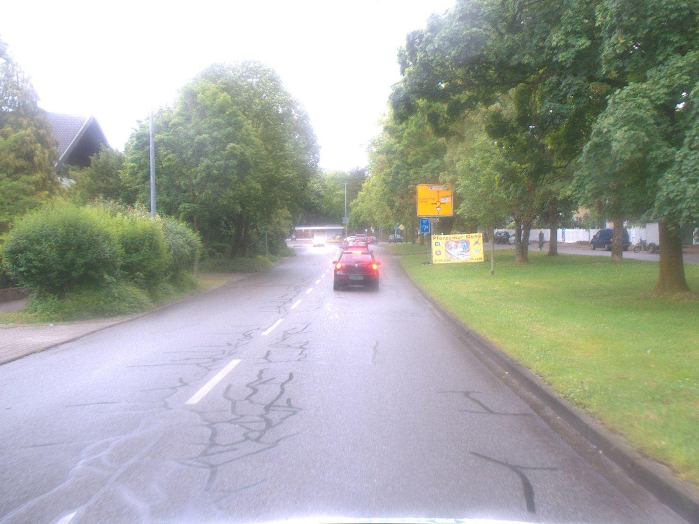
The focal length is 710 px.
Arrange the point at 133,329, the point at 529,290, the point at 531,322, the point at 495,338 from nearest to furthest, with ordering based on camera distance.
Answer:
the point at 495,338 → the point at 531,322 → the point at 133,329 → the point at 529,290

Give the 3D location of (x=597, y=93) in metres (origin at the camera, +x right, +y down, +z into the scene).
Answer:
(7.41, -4.81, 20.79)

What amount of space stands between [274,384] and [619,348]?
4.74m

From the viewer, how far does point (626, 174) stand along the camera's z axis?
1702 centimetres

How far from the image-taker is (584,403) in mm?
6649

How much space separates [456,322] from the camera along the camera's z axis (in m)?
15.0

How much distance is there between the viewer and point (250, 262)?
149 feet

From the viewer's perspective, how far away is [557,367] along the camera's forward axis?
8371 millimetres

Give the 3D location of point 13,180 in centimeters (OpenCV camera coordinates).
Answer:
(-1720, -402, 3678)

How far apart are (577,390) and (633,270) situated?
2304 centimetres

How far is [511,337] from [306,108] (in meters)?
33.0

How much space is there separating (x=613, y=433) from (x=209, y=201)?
34.9m

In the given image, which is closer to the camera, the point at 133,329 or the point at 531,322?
the point at 531,322

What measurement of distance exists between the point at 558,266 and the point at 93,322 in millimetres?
24034

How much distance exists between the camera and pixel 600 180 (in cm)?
1715

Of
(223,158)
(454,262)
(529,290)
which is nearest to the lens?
(529,290)

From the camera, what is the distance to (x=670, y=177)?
13236mm

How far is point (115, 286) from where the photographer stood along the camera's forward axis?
18912 millimetres

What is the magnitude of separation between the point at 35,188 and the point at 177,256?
15.3 metres

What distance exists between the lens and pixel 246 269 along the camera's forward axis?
43.9 metres

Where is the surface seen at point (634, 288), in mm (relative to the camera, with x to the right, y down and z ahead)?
(8157, 734, 19906)

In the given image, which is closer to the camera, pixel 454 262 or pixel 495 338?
pixel 495 338

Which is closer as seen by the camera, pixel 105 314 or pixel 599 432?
pixel 599 432
